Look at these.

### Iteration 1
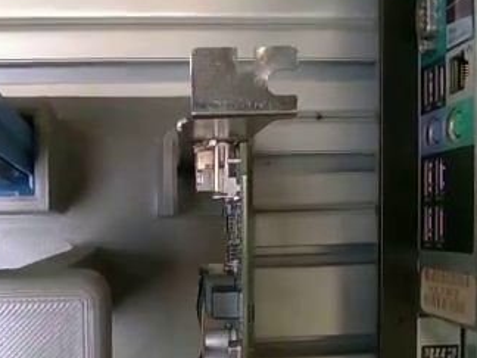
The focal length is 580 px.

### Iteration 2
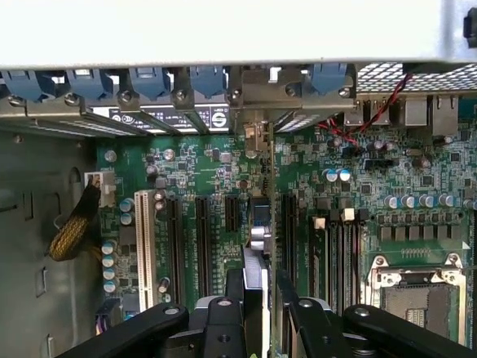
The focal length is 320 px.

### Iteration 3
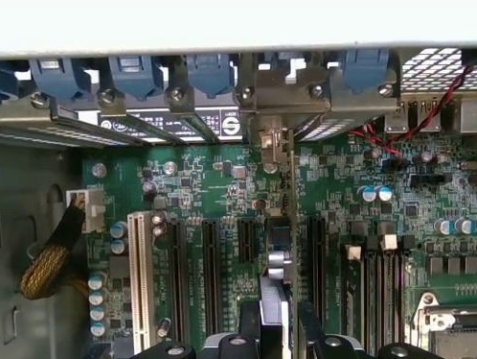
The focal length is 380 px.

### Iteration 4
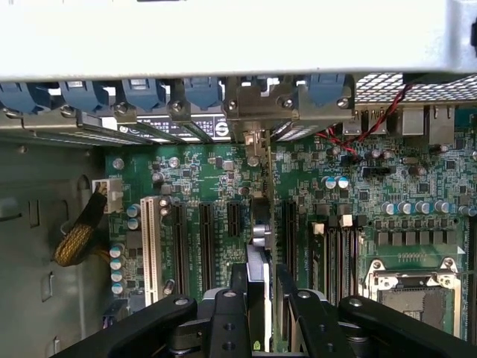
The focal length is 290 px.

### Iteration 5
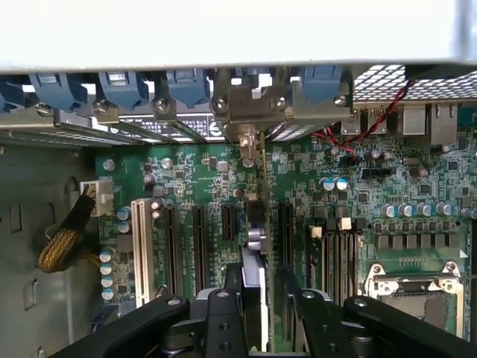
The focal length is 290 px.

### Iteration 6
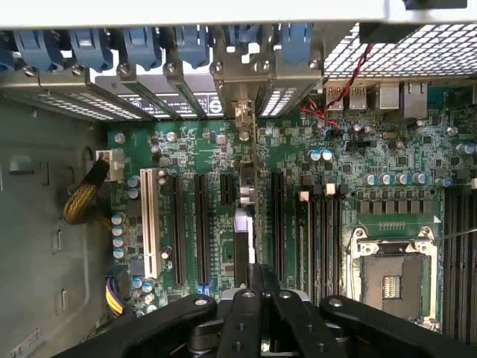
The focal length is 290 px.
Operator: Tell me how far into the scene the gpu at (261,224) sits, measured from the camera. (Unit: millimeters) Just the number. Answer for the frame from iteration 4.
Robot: 150
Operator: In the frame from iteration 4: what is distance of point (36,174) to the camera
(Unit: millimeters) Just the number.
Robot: 155
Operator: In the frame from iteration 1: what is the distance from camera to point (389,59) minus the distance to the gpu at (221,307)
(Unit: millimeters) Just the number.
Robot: 98
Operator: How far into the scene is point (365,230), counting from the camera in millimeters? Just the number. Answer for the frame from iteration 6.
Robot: 241
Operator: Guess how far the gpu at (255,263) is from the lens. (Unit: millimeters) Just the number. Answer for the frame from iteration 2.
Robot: 143
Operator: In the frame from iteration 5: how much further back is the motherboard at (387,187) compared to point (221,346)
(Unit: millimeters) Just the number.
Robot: 139
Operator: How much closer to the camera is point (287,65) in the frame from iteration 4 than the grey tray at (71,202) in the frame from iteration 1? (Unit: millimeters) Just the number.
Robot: 162
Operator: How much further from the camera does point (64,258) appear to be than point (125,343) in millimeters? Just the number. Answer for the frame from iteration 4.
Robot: 77
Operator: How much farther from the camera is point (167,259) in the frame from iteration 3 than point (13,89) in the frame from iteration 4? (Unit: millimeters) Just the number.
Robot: 128
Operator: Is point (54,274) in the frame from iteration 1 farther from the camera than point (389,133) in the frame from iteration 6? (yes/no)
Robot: no
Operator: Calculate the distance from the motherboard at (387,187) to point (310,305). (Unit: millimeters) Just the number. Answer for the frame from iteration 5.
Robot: 149
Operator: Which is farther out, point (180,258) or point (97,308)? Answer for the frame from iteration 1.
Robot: point (180,258)
